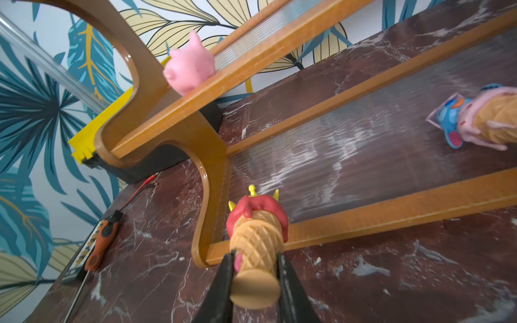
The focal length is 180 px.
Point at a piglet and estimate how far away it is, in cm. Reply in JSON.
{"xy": [191, 65], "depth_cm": 13.1}
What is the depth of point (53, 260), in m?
0.491
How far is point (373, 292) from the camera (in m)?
0.137
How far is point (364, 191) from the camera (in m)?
0.184
